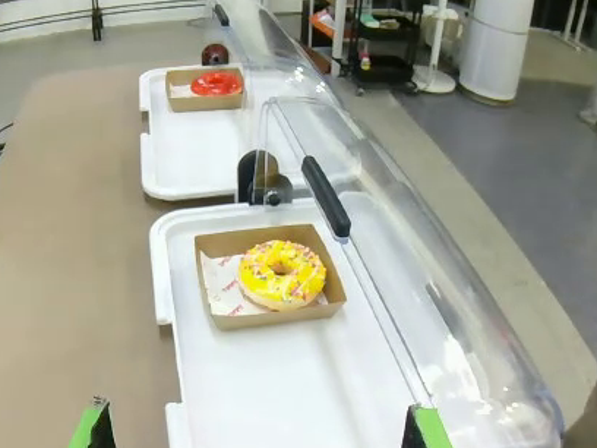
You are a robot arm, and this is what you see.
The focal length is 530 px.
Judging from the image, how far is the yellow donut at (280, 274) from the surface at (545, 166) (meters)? Roughly 2.58 metres.
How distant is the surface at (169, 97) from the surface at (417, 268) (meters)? 0.69 metres or so.
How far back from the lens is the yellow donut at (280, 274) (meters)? 0.57 metres from the camera.
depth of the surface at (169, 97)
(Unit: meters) Roughly 0.92 metres from the viewpoint.
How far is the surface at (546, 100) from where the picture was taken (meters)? I'd estimate 3.48 metres.
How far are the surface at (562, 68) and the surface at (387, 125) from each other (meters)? ~2.46 metres
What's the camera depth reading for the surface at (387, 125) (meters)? About 2.84 metres from the camera.
